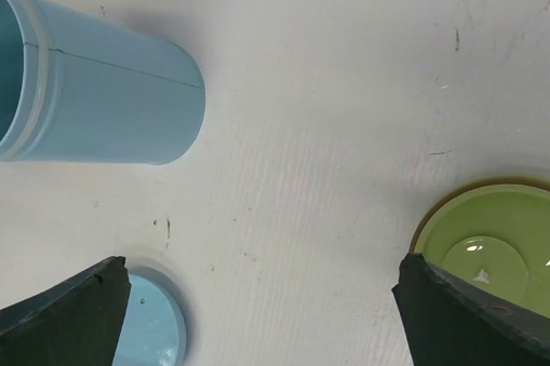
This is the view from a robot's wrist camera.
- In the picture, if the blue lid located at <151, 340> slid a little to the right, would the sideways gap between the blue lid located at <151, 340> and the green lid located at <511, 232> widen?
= no
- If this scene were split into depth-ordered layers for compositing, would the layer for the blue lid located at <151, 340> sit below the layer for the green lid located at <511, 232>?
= yes
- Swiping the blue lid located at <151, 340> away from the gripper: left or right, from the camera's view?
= left
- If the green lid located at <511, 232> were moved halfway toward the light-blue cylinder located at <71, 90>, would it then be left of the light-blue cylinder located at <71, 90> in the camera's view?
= no
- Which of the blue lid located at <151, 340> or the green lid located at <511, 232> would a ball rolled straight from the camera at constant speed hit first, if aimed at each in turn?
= the green lid
